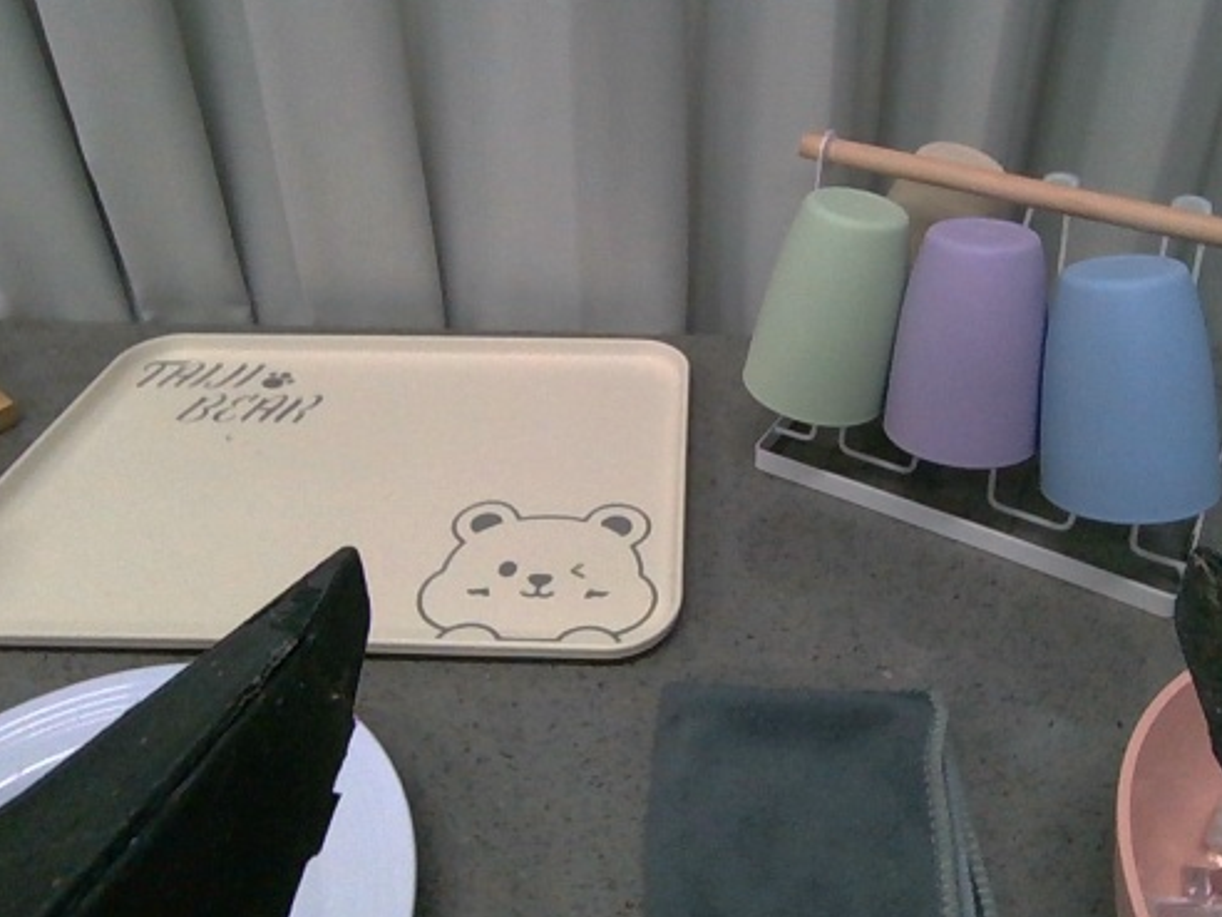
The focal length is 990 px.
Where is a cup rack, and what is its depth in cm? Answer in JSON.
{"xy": [994, 513], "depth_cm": 53.0}
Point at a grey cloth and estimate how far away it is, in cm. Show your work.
Position in the image: (805, 811)
Edges: (649, 810), (964, 810)
Span in pixels = 964 − 649 = 315 px
Real span ≈ 12.2 cm
Distance = focal length × real span ÷ span in pixels = 990 × 12.2 ÷ 315 = 38.3 cm
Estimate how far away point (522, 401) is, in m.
0.647
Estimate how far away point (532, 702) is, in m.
0.437
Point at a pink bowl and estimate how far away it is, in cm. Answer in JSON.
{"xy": [1171, 776], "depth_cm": 32.9}
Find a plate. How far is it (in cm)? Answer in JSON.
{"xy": [358, 888], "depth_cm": 34.1}
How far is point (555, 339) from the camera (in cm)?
69.6
